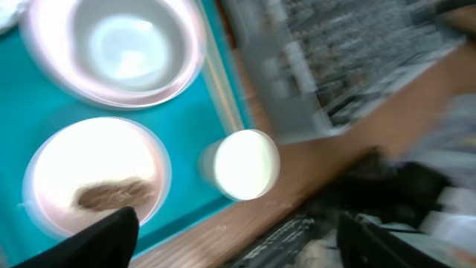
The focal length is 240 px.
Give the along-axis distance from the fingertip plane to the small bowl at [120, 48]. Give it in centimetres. 24
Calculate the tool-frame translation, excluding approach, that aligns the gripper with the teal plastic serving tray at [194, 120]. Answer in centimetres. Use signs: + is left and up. (6, -6)
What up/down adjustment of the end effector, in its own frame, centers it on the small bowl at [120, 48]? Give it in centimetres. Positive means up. 4
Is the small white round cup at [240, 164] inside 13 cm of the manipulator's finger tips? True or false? false
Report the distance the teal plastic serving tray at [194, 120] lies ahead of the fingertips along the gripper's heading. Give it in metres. 0.25
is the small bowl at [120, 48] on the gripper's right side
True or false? false
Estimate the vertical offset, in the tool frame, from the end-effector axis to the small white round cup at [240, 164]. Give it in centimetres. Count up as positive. -9
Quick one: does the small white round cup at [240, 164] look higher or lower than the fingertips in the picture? higher
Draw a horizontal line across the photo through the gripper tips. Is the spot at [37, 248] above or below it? below
